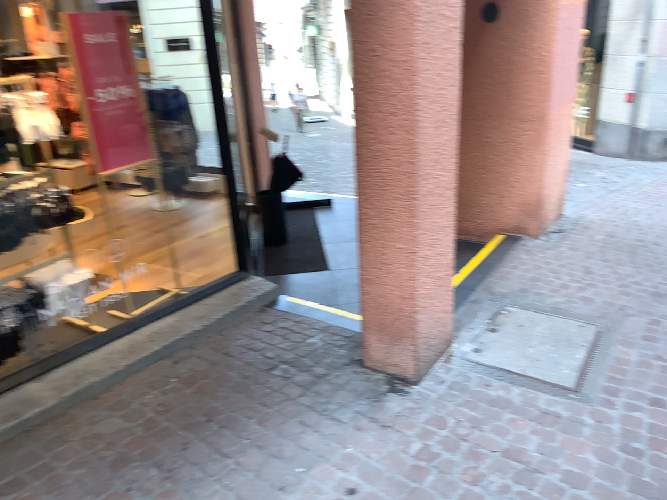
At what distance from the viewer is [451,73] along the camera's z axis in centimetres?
213

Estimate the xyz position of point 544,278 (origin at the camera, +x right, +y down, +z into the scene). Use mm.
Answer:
(1526, 200, 3887)

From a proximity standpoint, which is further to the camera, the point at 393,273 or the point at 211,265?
the point at 211,265

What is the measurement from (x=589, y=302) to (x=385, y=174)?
1913mm

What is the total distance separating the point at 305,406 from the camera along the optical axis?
8.17 ft

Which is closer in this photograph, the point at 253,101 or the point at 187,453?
the point at 187,453

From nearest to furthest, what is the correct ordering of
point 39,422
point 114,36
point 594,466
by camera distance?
point 594,466, point 39,422, point 114,36

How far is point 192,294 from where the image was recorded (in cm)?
345

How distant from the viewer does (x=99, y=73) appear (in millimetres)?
2846

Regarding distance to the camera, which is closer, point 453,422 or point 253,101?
point 453,422

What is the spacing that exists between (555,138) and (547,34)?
826 mm

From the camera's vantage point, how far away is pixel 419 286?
2.45 meters

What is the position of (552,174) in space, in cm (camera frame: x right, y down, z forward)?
(185, -63, 455)

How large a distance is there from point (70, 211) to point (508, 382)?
2345 millimetres

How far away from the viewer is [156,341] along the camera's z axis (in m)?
2.88

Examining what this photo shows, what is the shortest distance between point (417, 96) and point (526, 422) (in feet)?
4.77

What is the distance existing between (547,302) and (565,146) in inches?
66.1

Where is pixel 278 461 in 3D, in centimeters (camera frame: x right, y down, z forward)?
(-19, 81, 213)

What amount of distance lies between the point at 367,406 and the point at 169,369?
1.02 metres

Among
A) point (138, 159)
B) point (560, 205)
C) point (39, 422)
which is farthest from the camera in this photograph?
point (560, 205)

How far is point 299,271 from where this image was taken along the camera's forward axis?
4.69m

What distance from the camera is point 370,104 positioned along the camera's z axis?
2.31 meters

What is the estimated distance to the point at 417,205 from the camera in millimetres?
2330
